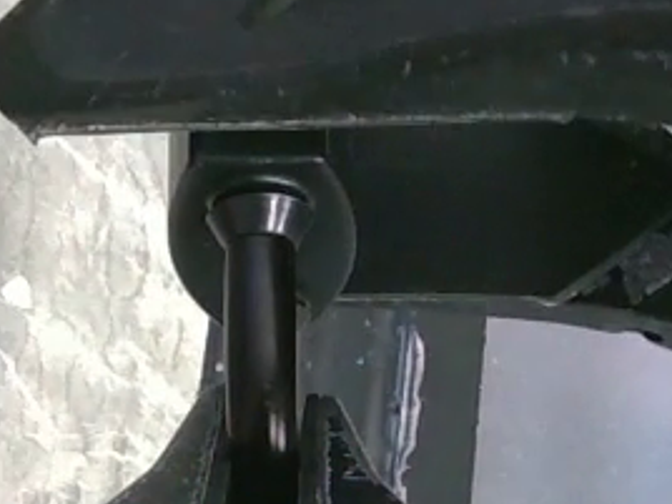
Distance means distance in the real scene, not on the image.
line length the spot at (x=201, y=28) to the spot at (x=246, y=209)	2.1 cm
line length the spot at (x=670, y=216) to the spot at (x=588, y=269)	1.5 cm
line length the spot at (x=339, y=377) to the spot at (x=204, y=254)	26.3 cm
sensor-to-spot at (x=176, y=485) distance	10.1 cm
